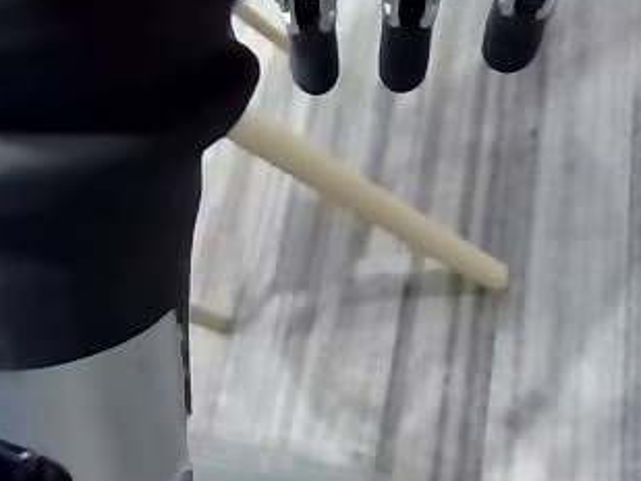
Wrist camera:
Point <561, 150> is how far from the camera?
Close to 51.9 cm.
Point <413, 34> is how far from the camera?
Close to 17.4 cm.
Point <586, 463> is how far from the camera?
Close to 40.7 cm.
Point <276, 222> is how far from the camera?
Close to 84.0 cm.
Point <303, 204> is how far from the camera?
Close to 80.9 cm.
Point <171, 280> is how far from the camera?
Close to 6.3 cm.
